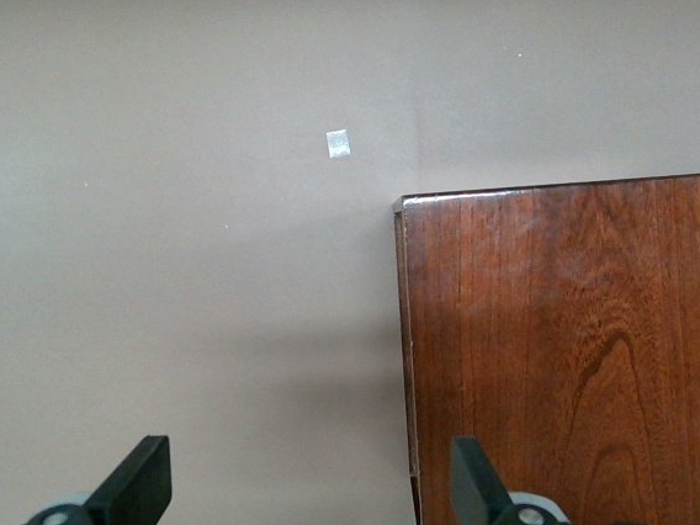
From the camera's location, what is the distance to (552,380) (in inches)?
14.41

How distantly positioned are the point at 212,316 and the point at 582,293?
1.354 ft

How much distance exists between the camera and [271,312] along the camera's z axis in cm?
58.1

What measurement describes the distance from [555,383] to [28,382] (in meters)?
0.62

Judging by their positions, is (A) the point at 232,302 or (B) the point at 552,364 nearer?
(B) the point at 552,364

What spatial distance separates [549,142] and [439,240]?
0.28 meters

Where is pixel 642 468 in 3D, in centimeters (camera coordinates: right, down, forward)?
(22.7, 16.0, 36.9)

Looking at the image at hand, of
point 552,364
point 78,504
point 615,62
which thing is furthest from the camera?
point 615,62

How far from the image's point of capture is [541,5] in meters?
0.54

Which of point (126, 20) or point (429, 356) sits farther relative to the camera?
point (126, 20)

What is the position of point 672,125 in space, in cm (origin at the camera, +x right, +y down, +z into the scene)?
(36.5, -15.6, 54.5)

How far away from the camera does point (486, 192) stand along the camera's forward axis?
0.36 m

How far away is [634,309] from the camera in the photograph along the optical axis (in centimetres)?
35.9

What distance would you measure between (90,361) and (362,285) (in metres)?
0.36

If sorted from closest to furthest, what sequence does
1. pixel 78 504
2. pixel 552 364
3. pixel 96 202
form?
1. pixel 78 504
2. pixel 552 364
3. pixel 96 202

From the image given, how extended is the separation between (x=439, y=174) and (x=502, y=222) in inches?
8.46

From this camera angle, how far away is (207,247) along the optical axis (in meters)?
0.58

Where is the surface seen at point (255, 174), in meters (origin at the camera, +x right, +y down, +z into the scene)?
(-0.112, -0.105, 0.568)

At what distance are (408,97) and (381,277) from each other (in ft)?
0.69

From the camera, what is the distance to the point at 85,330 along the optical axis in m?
0.59

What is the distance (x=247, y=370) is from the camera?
588 millimetres

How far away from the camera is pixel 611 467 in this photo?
0.37 m
